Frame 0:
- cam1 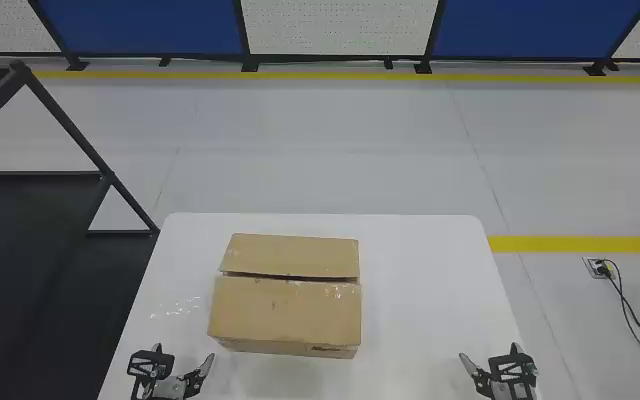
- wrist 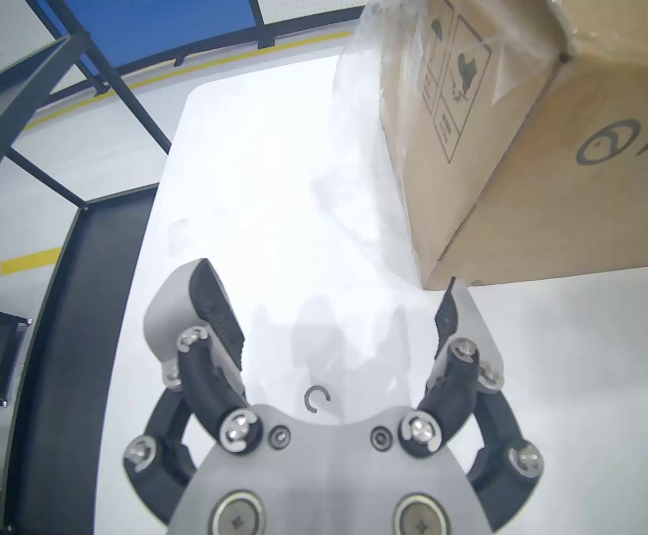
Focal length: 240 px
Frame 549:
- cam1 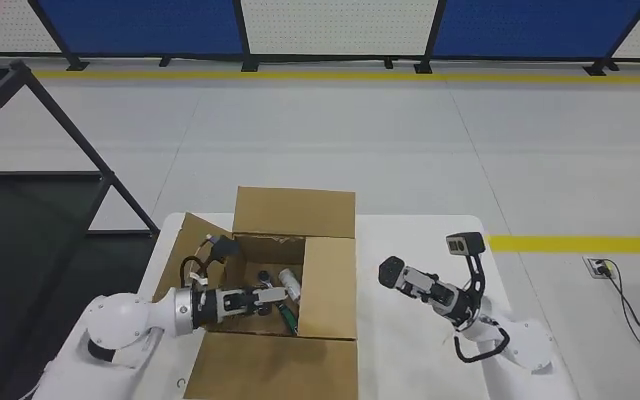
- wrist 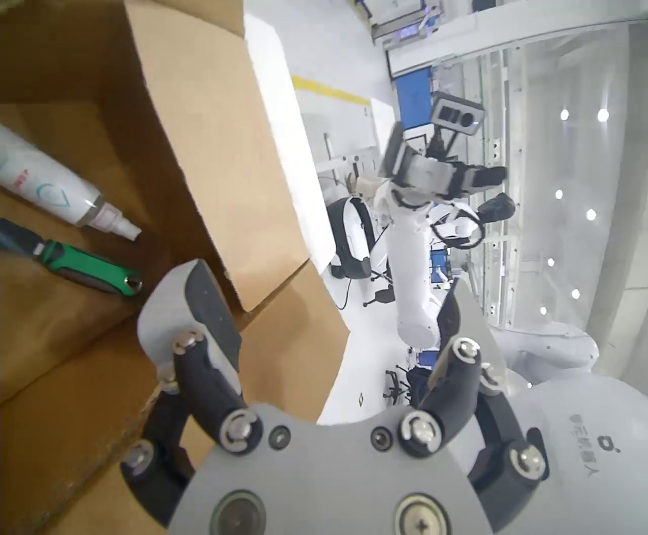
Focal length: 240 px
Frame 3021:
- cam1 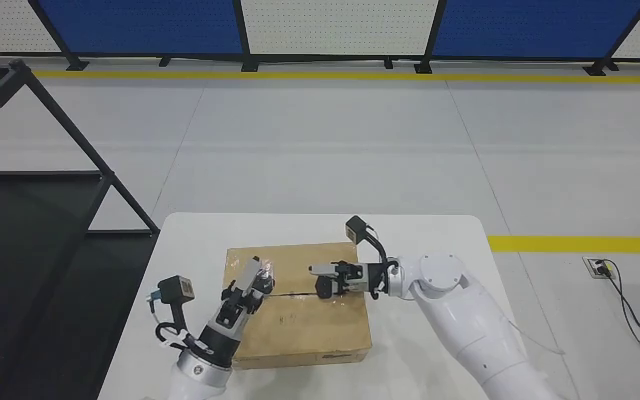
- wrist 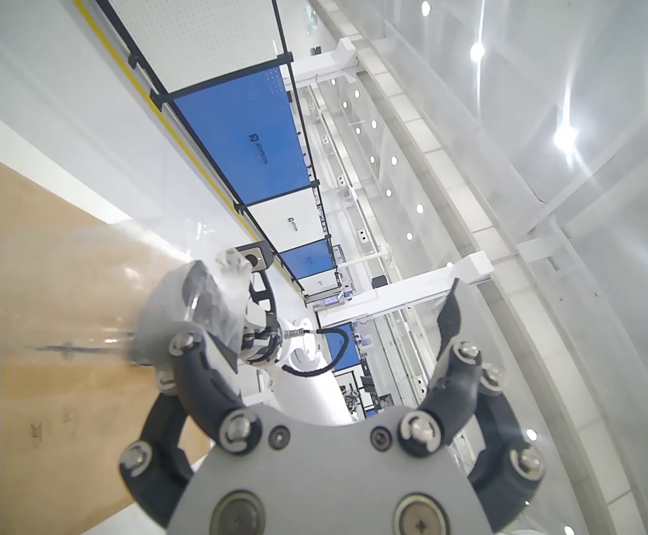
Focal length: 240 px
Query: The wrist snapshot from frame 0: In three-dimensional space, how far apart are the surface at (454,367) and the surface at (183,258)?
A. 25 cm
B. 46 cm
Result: A. 25 cm
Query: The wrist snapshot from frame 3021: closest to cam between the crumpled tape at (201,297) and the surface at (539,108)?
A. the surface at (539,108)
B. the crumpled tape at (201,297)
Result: B. the crumpled tape at (201,297)
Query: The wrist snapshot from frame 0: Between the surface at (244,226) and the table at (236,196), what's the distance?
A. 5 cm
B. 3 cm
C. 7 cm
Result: A. 5 cm
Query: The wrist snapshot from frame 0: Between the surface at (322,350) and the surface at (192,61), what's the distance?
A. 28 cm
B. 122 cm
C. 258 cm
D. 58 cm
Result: C. 258 cm
